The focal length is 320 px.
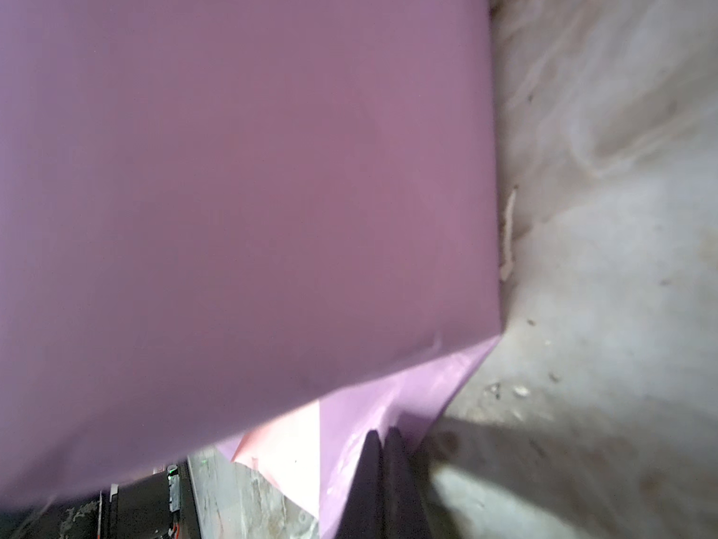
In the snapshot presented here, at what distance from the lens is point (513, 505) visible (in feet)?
0.217

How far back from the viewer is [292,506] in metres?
0.159

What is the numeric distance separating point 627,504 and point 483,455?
28 millimetres

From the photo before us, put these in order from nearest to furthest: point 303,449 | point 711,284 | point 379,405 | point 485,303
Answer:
1. point 711,284
2. point 485,303
3. point 379,405
4. point 303,449

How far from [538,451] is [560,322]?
0.025 m

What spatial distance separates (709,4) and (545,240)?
0.129 feet

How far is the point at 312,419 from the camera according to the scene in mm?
137

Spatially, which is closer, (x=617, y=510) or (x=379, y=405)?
(x=617, y=510)

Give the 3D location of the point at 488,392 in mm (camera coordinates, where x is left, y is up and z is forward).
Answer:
(-30, -26, 71)

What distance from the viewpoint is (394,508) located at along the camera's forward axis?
0.213ft

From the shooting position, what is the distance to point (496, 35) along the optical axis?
2.83 inches

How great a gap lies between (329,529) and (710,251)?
0.143 meters

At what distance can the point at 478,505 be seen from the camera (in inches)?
2.89

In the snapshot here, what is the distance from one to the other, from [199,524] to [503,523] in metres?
0.393

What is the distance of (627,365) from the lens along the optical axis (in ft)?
0.164

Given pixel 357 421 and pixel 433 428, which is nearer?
pixel 433 428

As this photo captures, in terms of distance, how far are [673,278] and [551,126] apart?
3.4 centimetres

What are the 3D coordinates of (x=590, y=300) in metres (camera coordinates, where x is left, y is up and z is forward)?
(-0.042, -0.005, 0.055)

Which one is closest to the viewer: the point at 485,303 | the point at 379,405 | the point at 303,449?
the point at 485,303

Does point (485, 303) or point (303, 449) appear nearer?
point (485, 303)

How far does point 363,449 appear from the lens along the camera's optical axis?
0.274 ft

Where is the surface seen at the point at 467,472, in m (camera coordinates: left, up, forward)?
(-0.027, -0.046, 0.076)

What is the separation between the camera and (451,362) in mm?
78
